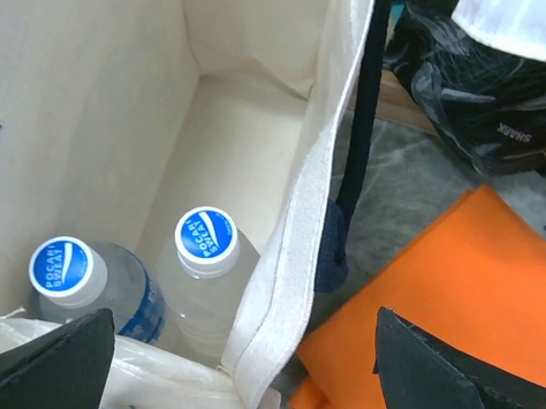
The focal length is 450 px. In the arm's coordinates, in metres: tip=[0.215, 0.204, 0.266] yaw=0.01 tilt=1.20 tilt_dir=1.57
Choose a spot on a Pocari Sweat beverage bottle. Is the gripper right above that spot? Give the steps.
Pocari Sweat beverage bottle: pixel (206, 266)
Going straight down, the gripper lands at: (243, 340)
Offset right in the image ≈ -0.018 m
Offset up in the image ≈ 0.036 m
Image right, in the arm's axes = (cos(yaw), sin(yaw)) = (cos(0.01), sin(0.01)) = (1.000, 0.010)
Image up, in the arm's axes = (-sin(yaw), cos(yaw)) = (-0.010, 1.000)
Move = offset right * image right + offset up * image up = -0.018 * (1.000, 0.010) + 0.036 * (-0.010, 1.000) = (-0.018, 0.036) m
New position = tip + move = (0.215, 0.204) + (-0.018, 0.036) = (0.197, 0.240) m
Distance to move = sqrt((-0.018)^2 + 0.036^2) = 0.040 m
Lined up (within 0.02 m)? 0.040 >= 0.02, so no
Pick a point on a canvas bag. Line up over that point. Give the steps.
Canvas bag: pixel (145, 106)
Going straight down, the gripper lands at: (243, 340)
Offset right in the image ≈ -0.085 m
Offset up in the image ≈ 0.212 m
Image right, in the arm's axes = (cos(yaw), sin(yaw)) = (cos(0.01), sin(0.01)) = (1.000, 0.010)
Image up, in the arm's axes = (-sin(yaw), cos(yaw)) = (-0.010, 1.000)
Move = offset right * image right + offset up * image up = -0.085 * (1.000, 0.010) + 0.212 * (-0.010, 1.000) = (-0.087, 0.211) m
New position = tip + move = (0.215, 0.204) + (-0.087, 0.211) = (0.128, 0.415) m
Distance to move = sqrt((-0.087)^2 + 0.211^2) = 0.228 m
Already lined up (within 0.02 m)? 0.228 >= 0.02, so no
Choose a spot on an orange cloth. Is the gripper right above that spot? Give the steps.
Orange cloth: pixel (477, 281)
Going straight down, the gripper lands at: (243, 340)
Offset right in the image ≈ 0.201 m
Offset up in the image ≈ 0.081 m
Image right, in the arm's axes = (cos(yaw), sin(yaw)) = (cos(0.01), sin(0.01)) = (1.000, 0.010)
Image up, in the arm's axes = (-sin(yaw), cos(yaw)) = (-0.010, 1.000)
Move = offset right * image right + offset up * image up = 0.201 * (1.000, 0.010) + 0.081 * (-0.010, 1.000) = (0.200, 0.083) m
New position = tip + move = (0.215, 0.204) + (0.200, 0.083) = (0.415, 0.287) m
Distance to move = sqrt(0.200^2 + 0.083^2) = 0.217 m
Lined up (within 0.02 m)? 0.217 >= 0.02, so no
